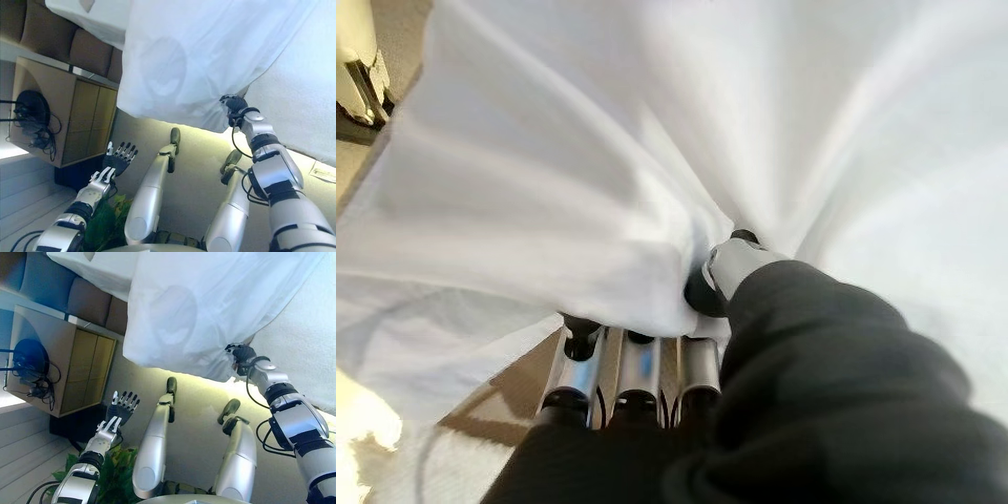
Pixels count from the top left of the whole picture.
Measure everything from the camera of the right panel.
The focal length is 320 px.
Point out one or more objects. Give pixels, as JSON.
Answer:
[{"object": "bunched white cloth", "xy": [599, 211]}]

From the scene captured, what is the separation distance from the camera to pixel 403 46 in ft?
1.430
